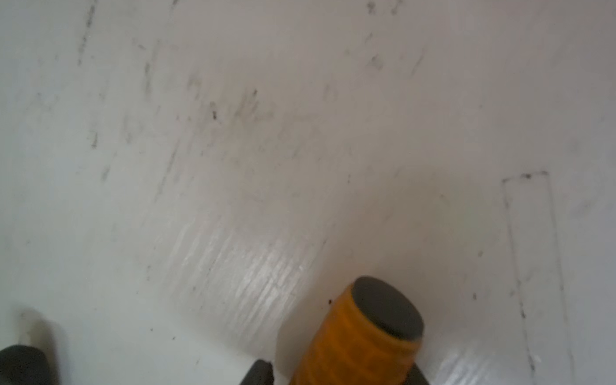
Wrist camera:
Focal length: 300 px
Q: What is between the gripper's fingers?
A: An orange cylinder with a dark end
Q: Can you tell how far the point at [152, 149] is from the camera? Report lengths in cm. Return JSON.
A: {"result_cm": 10.0}
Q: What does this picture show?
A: An orange cylindrical object with a dark flat end sits between black gripper tips above a scuffed white surface, with part of a dark rounded object at the lower left.
Q: What's the depth of the point at [381, 312] in this frame? Report lengths in cm. Return JSON.
A: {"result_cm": 7.2}
Q: how far apart the point at [381, 312] and the white table at [326, 129]
Report lengths in cm. Return JSON.
A: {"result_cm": 5.0}
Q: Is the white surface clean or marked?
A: Marked with dark scuffs
Q: Find the distance between the white table at [326, 129] and the camera. Report lengths in cm. Return JSON.
A: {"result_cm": 8.7}
